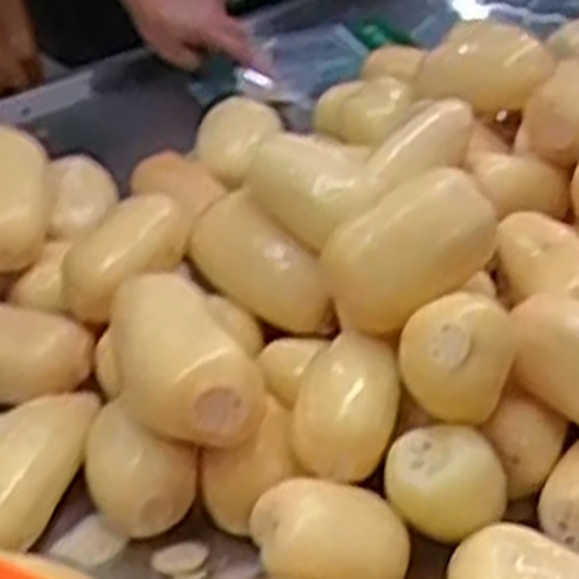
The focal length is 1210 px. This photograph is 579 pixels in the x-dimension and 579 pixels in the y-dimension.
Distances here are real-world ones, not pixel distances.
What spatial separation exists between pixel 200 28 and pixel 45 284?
0.386 meters

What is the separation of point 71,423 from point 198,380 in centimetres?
12.9

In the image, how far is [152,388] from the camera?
731 millimetres

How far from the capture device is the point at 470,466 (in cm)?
71.8

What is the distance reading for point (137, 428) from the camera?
747 millimetres

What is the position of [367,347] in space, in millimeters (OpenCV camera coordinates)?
(48, 36, 755)

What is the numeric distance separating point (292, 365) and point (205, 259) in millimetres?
117

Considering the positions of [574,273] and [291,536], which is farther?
[574,273]

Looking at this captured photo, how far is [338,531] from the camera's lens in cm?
70.5

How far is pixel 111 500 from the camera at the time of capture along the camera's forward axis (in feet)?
2.518

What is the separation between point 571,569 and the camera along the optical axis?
0.695 meters

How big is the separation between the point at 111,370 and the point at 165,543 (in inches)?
4.74

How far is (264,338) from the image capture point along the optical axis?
871 mm

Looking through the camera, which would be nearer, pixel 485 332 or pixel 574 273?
pixel 485 332

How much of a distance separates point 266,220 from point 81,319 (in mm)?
148

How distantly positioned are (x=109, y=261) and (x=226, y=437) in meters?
0.187

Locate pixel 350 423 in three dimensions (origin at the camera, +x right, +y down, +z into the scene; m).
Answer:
(0.037, 0.082, 0.739)

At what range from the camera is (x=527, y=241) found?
84.4 centimetres

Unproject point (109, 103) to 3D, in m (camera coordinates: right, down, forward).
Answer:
(-0.169, -0.175, 1.189)

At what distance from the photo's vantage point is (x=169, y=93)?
121.4 centimetres
